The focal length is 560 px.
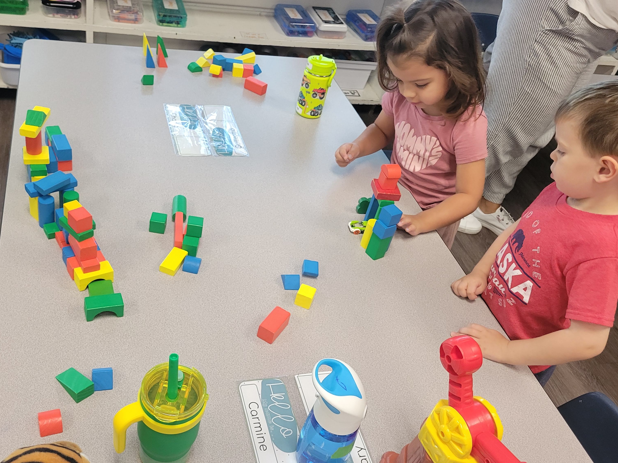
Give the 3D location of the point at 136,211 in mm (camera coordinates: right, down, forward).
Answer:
(-312, -37, 995)

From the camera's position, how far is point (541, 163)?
2.88m

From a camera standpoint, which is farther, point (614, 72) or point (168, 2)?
point (614, 72)

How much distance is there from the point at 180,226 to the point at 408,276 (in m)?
0.40

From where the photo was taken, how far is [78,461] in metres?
0.55

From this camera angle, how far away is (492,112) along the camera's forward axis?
2084 mm

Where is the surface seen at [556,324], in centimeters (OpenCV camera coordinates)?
(42, 16, 99)

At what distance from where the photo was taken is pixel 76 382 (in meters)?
0.67

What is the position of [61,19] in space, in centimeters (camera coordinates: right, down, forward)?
(-102, -87, 224)

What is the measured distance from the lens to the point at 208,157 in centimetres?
119

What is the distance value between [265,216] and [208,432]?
18.5 inches

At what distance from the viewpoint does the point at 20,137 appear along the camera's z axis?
109 centimetres

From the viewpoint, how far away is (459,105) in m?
1.15

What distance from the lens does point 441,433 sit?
57 cm

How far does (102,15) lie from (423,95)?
176 cm

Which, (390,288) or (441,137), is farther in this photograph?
(441,137)

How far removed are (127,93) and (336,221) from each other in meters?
0.64

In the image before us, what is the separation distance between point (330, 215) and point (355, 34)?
187 cm

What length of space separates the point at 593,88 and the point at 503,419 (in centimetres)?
53

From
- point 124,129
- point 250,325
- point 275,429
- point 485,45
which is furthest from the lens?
point 485,45

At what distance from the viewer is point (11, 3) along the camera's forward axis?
217 centimetres

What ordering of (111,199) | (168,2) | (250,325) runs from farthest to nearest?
(168,2) > (111,199) > (250,325)

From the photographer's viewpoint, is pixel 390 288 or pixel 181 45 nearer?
pixel 390 288
